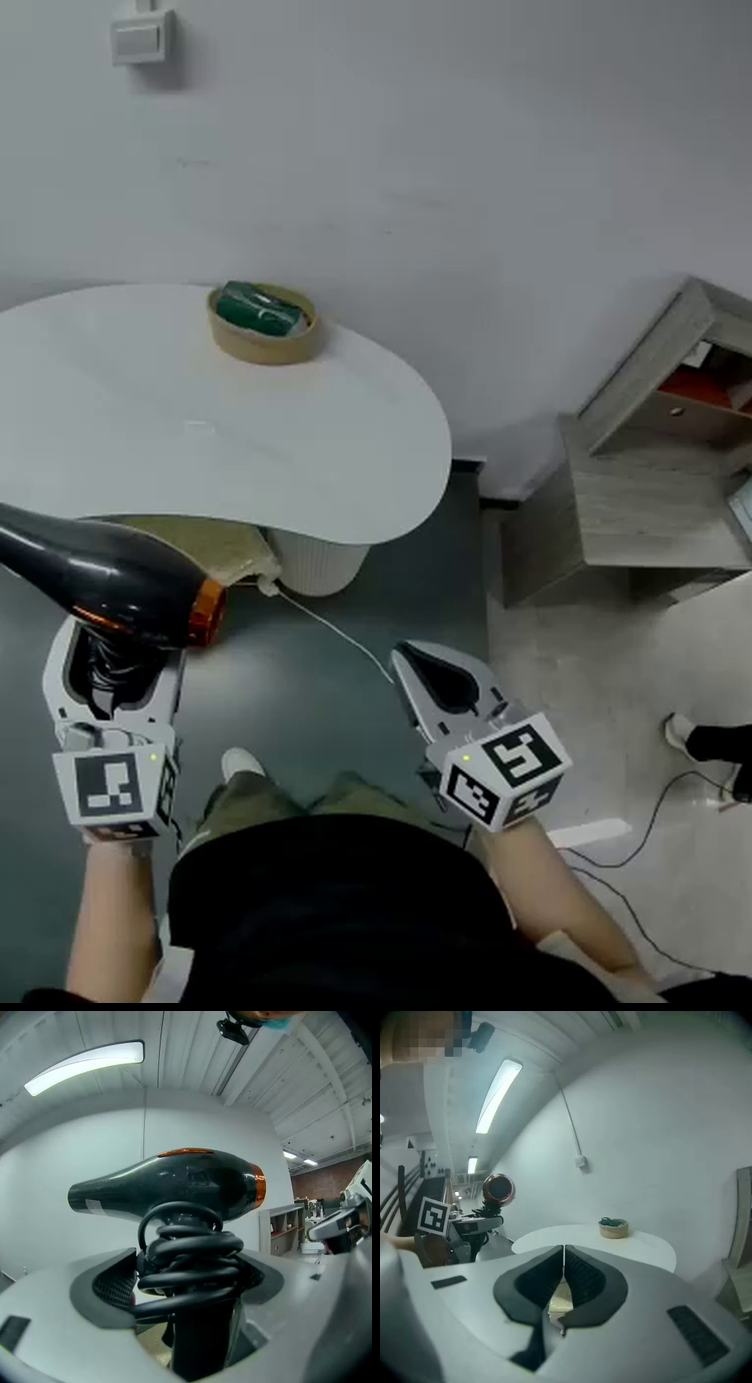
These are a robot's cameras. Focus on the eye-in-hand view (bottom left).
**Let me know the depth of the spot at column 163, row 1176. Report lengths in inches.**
Roughly 3.9 in from the viewpoint.

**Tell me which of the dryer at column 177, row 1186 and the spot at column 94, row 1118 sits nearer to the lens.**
It looks like the dryer at column 177, row 1186 is nearer.

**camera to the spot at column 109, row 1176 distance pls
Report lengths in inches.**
Roughly 4.0 in.

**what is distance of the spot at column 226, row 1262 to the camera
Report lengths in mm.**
Estimated at 89 mm.

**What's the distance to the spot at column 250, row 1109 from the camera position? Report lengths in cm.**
Around 132.4 cm.

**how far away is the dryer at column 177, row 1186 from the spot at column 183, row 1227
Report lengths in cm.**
They're about 3.8 cm apart.

